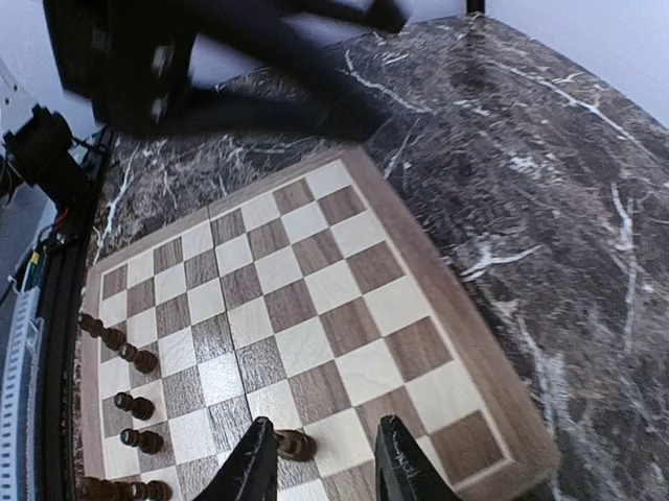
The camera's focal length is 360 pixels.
What's the vertical misalignment between the gripper heading and the pawn at (x=150, y=443), seen in the wrist cam? In cm, please. Tell me briefly.

Approximately 9.7 centimeters down.

lateral delta fingertips to the pawn at (x=150, y=443)
In cm, please. Tell me briefly.

Looks like 10.8 centimeters left.

How far does the hand have to reach forward to get level with the pawn at (x=150, y=443)? In cm, please. Tell me briefly.

Still 5.0 centimeters.

Horizontal alignment with the board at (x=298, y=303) requires moving which way, left or right? Tell me briefly.

Going by the photo, left.

Distance from the jaw tips to the board along the approach axis? In cm, please. Tell me briefly.

About 12.7 centimeters along the axis.

